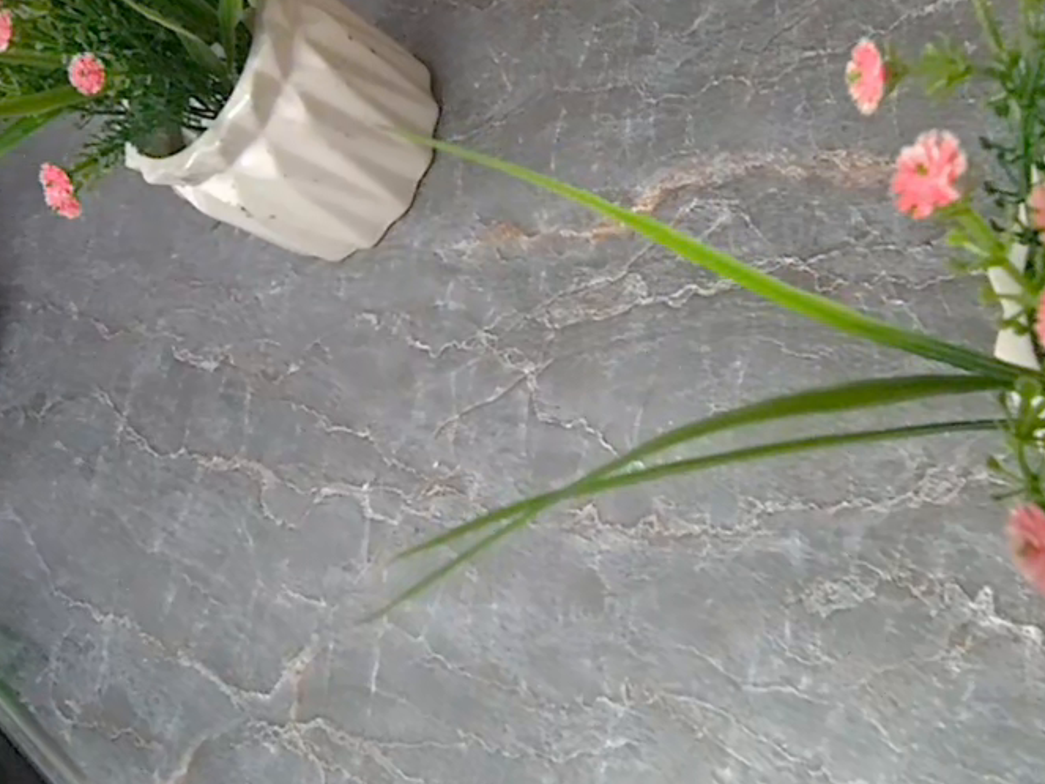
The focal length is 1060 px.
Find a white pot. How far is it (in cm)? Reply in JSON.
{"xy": [303, 164], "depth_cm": 37.7}
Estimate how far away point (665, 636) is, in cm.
31.0
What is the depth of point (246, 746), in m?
0.38
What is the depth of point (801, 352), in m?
0.31
